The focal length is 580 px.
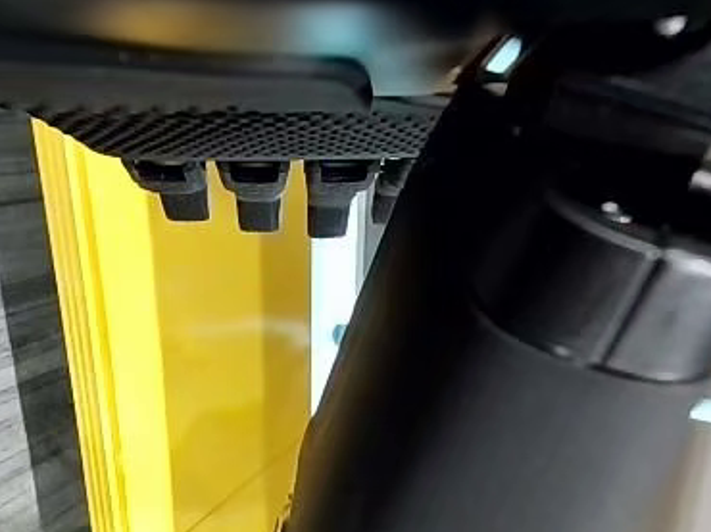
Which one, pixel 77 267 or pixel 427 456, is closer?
pixel 427 456

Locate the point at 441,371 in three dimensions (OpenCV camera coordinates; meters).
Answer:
(0.009, 0.012, 0.066)

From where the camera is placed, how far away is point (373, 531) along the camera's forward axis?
2.98 inches

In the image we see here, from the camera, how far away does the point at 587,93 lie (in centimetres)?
5.8

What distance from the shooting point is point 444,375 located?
0.216ft

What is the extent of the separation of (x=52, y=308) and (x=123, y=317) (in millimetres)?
226

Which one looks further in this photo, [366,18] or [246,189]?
[246,189]

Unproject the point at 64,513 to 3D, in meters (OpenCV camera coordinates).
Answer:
(-0.455, 0.388, 0.858)

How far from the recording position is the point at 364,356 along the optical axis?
2.90 inches

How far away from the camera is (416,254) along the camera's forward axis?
2.63 inches

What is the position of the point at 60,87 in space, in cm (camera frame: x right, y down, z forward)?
(-3.4, -2.1, 6.4)

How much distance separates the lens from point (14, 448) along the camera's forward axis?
75.8 centimetres

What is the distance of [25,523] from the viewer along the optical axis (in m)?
0.797

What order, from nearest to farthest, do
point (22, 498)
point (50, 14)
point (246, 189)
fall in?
point (50, 14), point (246, 189), point (22, 498)

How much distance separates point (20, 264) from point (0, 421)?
0.215 metres

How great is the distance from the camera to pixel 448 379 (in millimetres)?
66

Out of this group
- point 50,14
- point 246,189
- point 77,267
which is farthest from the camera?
point 77,267

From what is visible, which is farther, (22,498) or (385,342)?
(22,498)

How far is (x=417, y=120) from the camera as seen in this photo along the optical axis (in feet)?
0.291

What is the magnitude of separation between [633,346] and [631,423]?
10mm

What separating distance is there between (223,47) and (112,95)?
0.018 m

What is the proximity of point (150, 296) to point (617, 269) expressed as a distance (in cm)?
66.1
